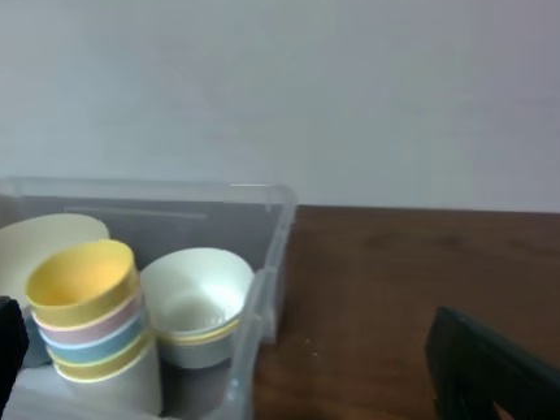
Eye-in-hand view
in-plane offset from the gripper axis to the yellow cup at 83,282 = 10.0 centimetres left, 12.0 centimetres down
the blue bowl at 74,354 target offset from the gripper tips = 9.5 centimetres left, 14.2 centimetres down, 13.0 centimetres forward
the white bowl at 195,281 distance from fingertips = 35.2 centimetres
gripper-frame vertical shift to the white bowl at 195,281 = 20.4 centimetres down
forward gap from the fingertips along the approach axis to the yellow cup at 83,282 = 17.5 centimetres
